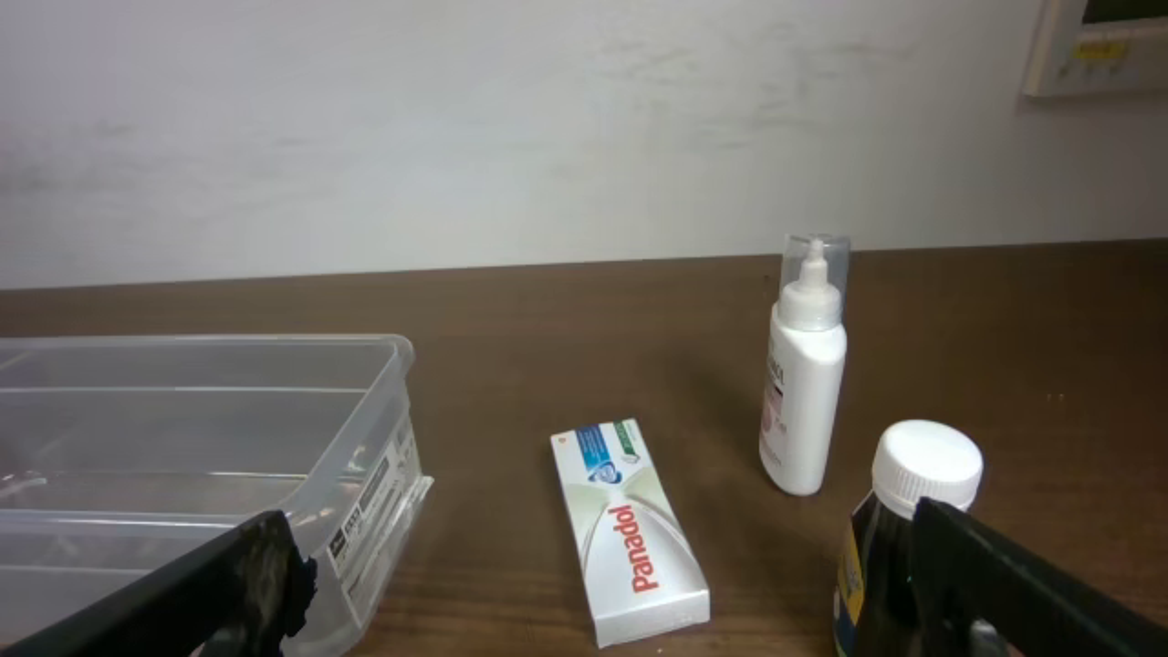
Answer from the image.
Prompt: Checking: how far is the box at (646, 586) from the white bottle at (809, 338)? Use centimetres.
Response: 13.6

Prompt: will need to grip the white bottle, how wide is it
Use centimetres.
Response: 3.4

Prompt: how long is the white bottle actually, not in the image
Use centimetres.
Response: 14.0

Prompt: the white bottle or the container at (172, 435) nearer to camera
Response: white bottle

Prompt: Find the depth of the box at (646, 586). Use centimetres.
Response: 25.6

